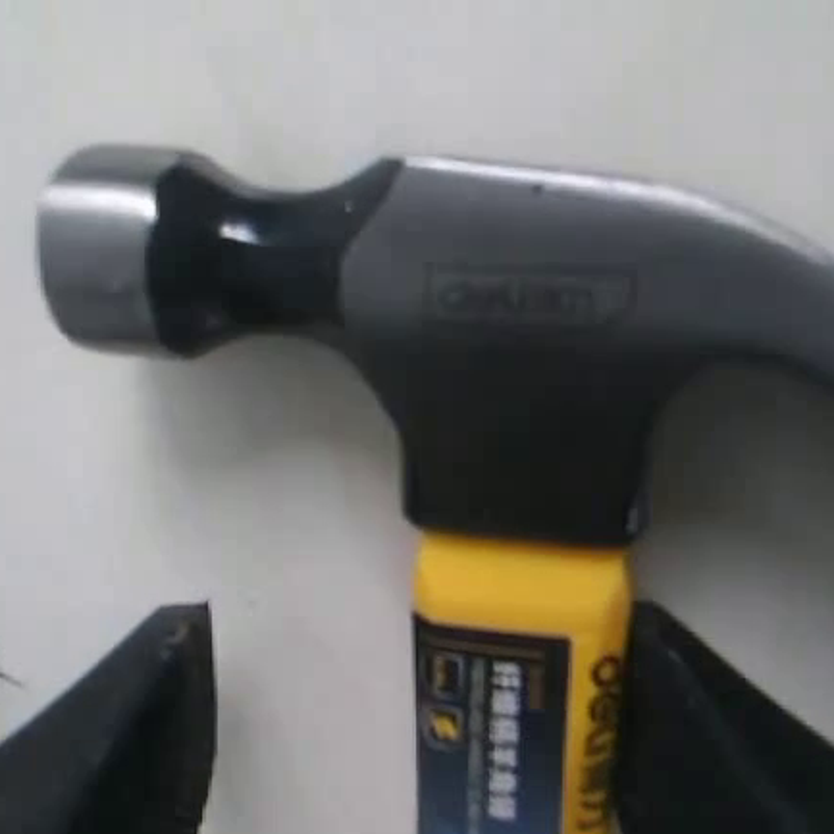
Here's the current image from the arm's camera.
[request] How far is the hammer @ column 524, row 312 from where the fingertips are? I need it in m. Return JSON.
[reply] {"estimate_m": 0.053}
